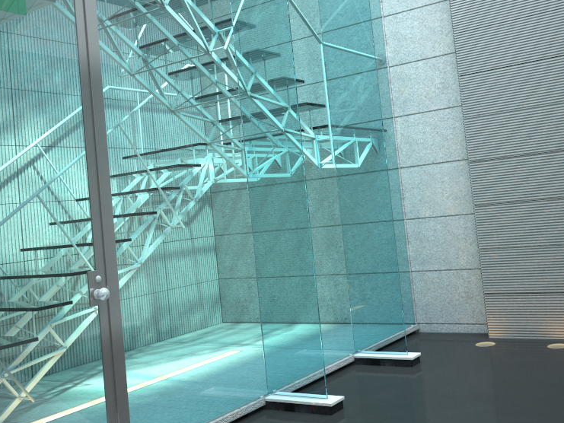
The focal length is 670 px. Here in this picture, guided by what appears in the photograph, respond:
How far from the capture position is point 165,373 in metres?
3.13

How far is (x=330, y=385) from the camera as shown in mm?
3978

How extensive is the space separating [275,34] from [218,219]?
1023mm

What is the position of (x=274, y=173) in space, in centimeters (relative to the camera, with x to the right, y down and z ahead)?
(-4, -20, 360)

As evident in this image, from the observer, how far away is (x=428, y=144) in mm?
5081

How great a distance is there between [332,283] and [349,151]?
0.86m

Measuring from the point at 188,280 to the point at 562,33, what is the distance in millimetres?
2914

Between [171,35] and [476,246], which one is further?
[476,246]

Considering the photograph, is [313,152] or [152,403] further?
[313,152]

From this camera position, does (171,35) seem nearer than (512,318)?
Yes

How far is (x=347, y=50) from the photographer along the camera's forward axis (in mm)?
4361

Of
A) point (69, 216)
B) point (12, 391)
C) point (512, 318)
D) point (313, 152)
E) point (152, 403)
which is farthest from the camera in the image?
point (512, 318)

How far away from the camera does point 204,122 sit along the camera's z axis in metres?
3.47

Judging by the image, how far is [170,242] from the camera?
3.22 meters

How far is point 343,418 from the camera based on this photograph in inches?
132

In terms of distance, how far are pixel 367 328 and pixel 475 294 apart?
40.6 inches

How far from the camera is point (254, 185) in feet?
12.1

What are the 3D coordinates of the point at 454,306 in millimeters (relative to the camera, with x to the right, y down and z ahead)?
(1293, 713, 5042)

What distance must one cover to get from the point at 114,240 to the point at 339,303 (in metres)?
1.85

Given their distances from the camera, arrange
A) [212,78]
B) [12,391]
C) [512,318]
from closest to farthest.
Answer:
1. [12,391]
2. [212,78]
3. [512,318]

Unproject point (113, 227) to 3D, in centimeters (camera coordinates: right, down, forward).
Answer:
(-72, 6, 294)

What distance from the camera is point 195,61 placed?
3.44 m

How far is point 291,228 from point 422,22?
2.37 metres
